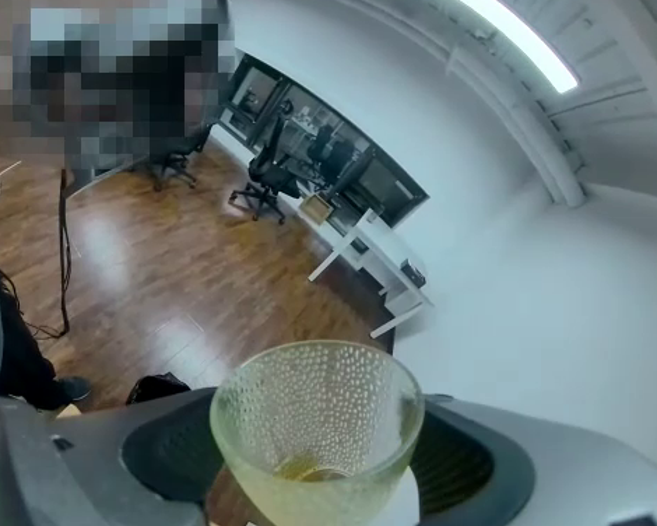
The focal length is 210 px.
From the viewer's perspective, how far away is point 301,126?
2696mm

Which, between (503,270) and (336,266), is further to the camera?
(336,266)

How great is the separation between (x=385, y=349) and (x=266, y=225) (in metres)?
1.798

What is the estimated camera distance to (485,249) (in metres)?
1.986

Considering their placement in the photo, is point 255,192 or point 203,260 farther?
point 255,192

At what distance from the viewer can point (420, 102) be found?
1.986 m

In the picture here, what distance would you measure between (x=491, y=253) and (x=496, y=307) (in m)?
0.759

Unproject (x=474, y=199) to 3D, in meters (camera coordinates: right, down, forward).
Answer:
(1.629, -0.737, 2.118)

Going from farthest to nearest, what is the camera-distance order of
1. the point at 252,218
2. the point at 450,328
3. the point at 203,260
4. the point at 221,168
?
1. the point at 221,168
2. the point at 252,218
3. the point at 450,328
4. the point at 203,260

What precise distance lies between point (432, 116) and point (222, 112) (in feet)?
10.287

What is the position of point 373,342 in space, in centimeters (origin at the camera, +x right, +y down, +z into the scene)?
(46.9, 79.5, 204.2)

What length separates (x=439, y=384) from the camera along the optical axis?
4.064 feet

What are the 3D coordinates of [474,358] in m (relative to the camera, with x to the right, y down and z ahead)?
(0.981, 0.610, 1.176)

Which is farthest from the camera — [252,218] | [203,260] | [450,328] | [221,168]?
[221,168]

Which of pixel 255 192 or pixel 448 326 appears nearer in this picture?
pixel 448 326

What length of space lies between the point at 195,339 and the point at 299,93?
3155 millimetres

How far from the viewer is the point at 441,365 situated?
1.365 meters

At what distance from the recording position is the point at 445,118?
1956 mm

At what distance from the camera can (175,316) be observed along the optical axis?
103.1cm

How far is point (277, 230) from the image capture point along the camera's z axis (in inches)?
89.62

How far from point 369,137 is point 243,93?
2182 millimetres

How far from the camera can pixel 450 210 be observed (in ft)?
7.386

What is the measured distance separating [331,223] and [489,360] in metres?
2.584
